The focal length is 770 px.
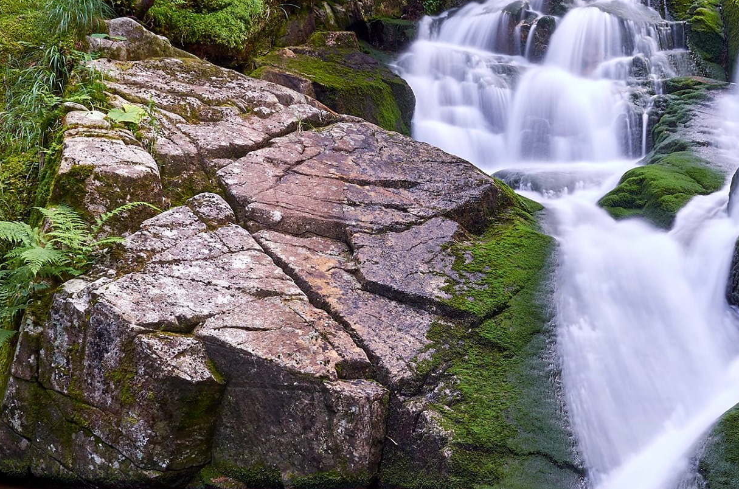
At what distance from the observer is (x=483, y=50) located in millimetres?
12246

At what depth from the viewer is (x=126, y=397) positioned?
5.05m

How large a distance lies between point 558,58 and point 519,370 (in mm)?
7659

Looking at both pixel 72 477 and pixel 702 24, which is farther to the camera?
pixel 702 24

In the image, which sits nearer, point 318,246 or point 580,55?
point 318,246

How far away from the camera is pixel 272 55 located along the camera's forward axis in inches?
368

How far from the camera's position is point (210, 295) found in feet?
17.9

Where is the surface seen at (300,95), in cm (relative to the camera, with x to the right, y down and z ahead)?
(-68, -149, 784)

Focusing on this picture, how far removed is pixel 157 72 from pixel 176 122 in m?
1.00

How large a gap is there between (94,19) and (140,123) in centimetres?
212

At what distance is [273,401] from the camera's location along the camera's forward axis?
202 inches

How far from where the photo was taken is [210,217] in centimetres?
608

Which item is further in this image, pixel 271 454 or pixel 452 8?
pixel 452 8

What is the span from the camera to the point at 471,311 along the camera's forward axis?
598 cm

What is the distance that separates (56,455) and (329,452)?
1798 millimetres

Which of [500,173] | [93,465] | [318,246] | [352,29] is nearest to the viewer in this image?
[93,465]

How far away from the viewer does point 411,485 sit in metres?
5.19

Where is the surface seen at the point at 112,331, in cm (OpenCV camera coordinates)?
(-165, 56, 511)

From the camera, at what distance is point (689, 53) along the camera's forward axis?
12323 mm

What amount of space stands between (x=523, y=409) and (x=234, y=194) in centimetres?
283

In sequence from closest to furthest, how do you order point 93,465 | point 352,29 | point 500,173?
point 93,465
point 500,173
point 352,29

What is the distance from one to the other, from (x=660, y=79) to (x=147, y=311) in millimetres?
9228

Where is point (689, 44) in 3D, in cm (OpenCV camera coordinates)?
(530, -331, 1252)
